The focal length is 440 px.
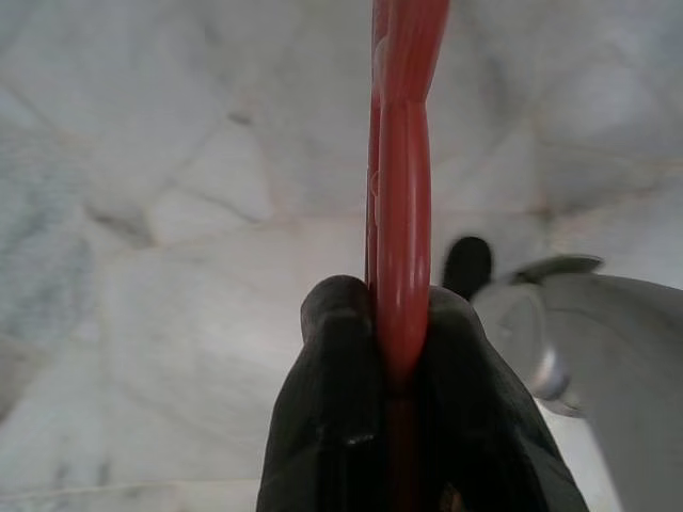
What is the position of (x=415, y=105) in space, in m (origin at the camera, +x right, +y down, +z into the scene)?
(0.011, -0.023, 0.066)

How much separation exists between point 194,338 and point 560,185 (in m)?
0.60

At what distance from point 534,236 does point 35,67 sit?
891 millimetres

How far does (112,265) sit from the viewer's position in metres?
0.68

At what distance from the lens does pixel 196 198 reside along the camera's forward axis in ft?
2.17

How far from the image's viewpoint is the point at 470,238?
632 mm

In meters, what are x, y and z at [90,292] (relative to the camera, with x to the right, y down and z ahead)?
(-0.408, 0.058, 0.688)

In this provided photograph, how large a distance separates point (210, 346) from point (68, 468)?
1.108 ft

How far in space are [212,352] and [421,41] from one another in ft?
2.25

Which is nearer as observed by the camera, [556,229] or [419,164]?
[419,164]

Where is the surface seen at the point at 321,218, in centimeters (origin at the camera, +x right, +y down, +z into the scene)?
(-3.6, -5.7, 65.0)

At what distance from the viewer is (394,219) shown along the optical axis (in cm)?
6.6

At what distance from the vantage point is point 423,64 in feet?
0.21

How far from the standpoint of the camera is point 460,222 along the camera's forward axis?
63.3cm

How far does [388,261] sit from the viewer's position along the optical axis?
0.219 ft

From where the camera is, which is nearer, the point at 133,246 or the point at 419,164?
the point at 419,164

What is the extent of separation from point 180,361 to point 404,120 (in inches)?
27.76

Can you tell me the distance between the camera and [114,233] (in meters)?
0.68

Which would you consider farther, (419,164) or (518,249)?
(518,249)

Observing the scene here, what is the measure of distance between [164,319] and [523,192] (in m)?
0.58

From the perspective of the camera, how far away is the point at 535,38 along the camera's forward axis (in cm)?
60.1
